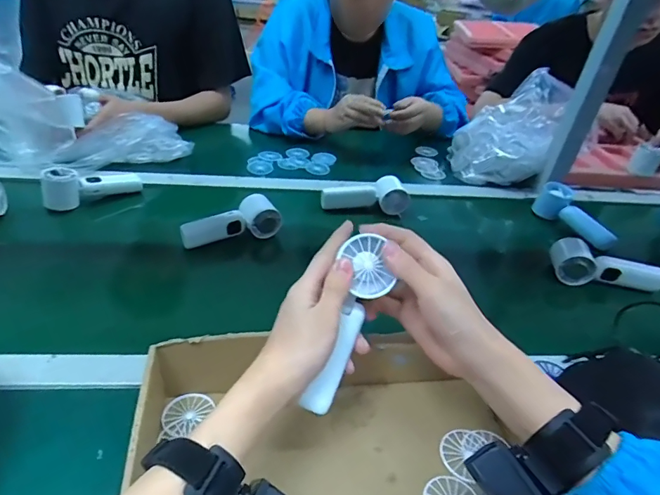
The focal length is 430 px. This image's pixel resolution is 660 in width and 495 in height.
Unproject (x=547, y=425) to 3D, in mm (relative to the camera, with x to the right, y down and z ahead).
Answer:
(151, 124, 312)

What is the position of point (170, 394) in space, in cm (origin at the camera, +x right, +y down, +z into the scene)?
(-16.3, 14.9, 43.0)

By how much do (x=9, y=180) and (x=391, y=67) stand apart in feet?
2.816

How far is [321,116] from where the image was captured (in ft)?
3.189

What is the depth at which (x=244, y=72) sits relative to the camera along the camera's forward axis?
1094 mm

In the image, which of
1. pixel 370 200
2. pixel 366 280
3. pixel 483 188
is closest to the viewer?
pixel 366 280

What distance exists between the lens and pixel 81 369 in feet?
1.464

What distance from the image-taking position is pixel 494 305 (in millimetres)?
1082

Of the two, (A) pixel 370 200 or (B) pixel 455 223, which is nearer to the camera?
(A) pixel 370 200

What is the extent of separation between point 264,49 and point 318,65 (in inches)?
5.79

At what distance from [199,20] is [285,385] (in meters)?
0.952

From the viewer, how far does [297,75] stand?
3.538ft

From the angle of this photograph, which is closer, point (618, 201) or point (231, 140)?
point (618, 201)

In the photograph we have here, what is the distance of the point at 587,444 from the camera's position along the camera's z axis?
0.963ft

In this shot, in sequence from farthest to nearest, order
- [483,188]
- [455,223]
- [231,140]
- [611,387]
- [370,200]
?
[231,140]
[455,223]
[483,188]
[370,200]
[611,387]

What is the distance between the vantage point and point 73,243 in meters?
0.762

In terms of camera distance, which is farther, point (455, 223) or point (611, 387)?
point (455, 223)

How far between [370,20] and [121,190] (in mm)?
659

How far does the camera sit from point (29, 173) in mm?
748

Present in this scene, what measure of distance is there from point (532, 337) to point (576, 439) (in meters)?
0.784

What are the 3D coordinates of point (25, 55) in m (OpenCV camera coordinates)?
(-0.708, -0.447, 0.960)

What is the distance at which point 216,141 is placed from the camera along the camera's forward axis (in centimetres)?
112.7

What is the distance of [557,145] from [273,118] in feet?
2.003
